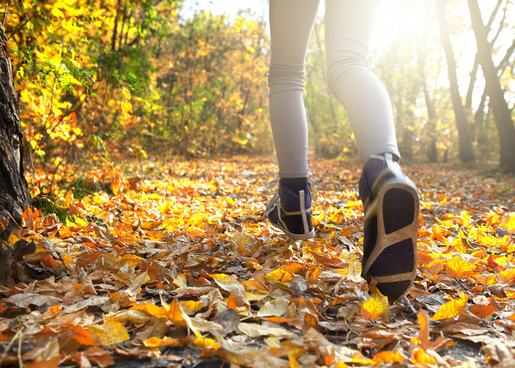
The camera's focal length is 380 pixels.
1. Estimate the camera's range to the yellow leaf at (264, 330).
701mm
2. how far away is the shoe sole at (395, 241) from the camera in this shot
787mm
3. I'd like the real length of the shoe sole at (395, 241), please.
245mm
